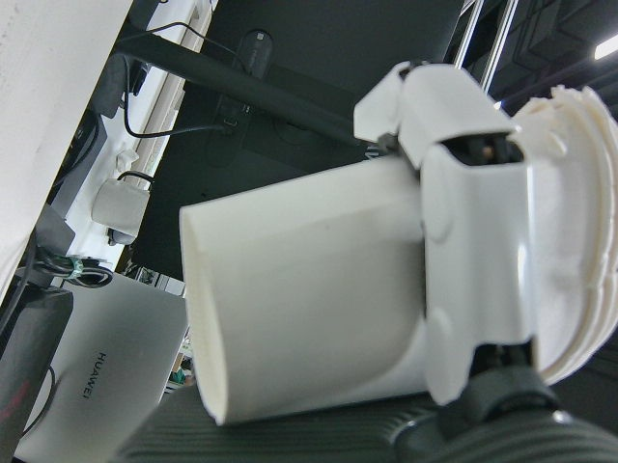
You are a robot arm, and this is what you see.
From the lens, the grey laptop at (92,376) is about 27.0 in away.
The distance of the surface at (381,259) from the held cup at (309,289) is about 0.6 in.
The held cup at (309,289) sits 3.6 in from the camera.
Judging by eye, the surface at (289,223) is 3.6 in from the camera.
Looking through the camera, the surface at (485,289) is about 3.0 in away.
Measured from the camera, the surface at (50,298) sits behind the surface at (381,259) by 18.2 in.
Measured from the camera, the surface at (580,311) is 4.4 in away.
From the lens, the surface at (544,310) is about 4.3 in away.
